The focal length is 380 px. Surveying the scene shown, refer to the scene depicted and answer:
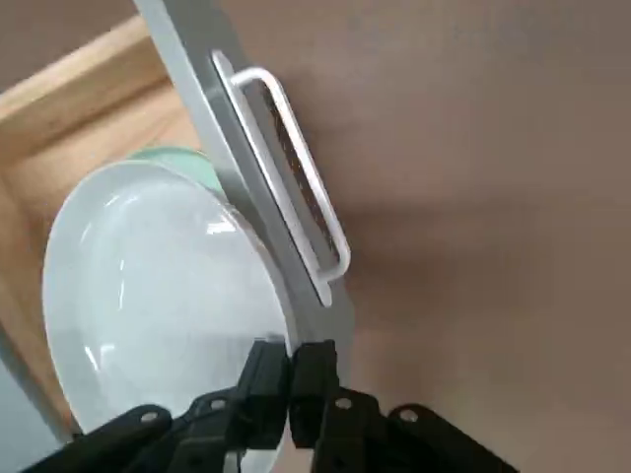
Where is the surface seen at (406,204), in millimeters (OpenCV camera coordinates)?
(122, -50, 528)

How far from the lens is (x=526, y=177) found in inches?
19.48

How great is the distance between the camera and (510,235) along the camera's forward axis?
518 mm

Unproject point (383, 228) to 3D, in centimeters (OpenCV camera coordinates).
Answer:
(9.1, -1.8, 54.2)

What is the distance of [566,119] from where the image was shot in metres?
0.470

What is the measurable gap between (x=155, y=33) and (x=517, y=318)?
1.821ft

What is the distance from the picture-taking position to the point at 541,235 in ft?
1.680

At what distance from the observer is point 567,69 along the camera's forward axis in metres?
0.455

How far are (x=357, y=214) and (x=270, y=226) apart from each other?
0.302 m

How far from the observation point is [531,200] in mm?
502

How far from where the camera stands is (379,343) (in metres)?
0.594

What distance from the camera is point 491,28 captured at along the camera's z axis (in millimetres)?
455

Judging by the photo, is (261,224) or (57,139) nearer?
(261,224)

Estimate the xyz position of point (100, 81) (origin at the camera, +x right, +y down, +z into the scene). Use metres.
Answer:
(-0.176, -0.128, 0.304)

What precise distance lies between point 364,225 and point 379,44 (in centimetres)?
23.5

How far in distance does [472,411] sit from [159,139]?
1.947 feet

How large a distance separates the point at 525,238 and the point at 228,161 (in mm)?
442

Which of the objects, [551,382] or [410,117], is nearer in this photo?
[410,117]

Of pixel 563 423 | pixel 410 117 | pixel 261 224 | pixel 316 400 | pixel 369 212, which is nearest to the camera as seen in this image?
pixel 316 400

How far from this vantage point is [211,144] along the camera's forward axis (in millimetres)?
235

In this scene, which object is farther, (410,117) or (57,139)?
(410,117)

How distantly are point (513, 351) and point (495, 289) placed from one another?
0.105 m

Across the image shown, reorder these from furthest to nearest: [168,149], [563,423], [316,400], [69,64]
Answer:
[563,423]
[168,149]
[69,64]
[316,400]
